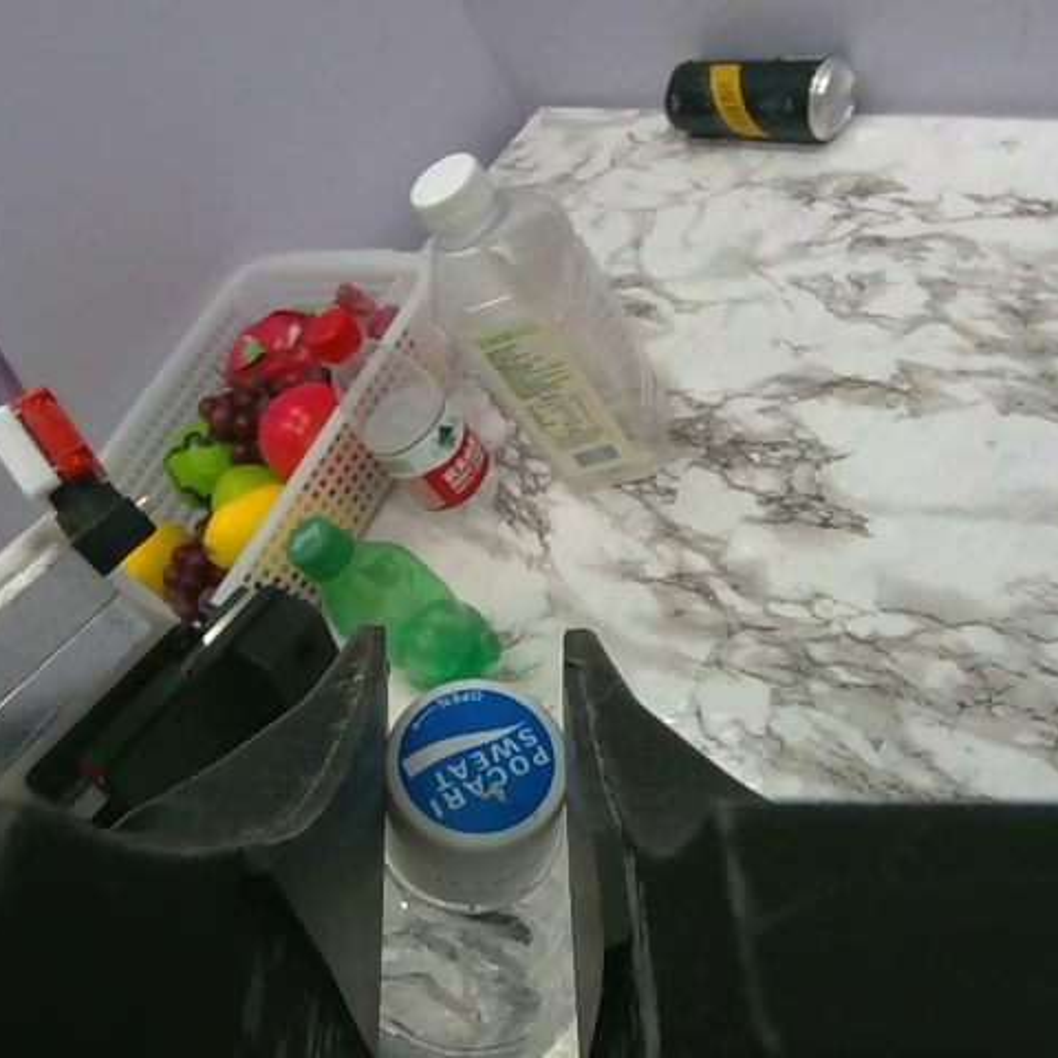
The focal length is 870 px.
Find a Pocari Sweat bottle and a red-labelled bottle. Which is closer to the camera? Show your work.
Pocari Sweat bottle: at (483, 860), depth ≈ 12.4 cm
Red-labelled bottle: at (400, 413), depth ≈ 55.0 cm
Comparison: 12.4 < 55.0
Closer to the camera: Pocari Sweat bottle
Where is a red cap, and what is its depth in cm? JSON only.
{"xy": [331, 336], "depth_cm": 50.9}
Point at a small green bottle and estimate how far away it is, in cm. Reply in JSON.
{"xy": [371, 583], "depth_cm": 46.4}
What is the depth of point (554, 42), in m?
0.815
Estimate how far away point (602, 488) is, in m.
0.580
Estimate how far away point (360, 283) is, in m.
0.697
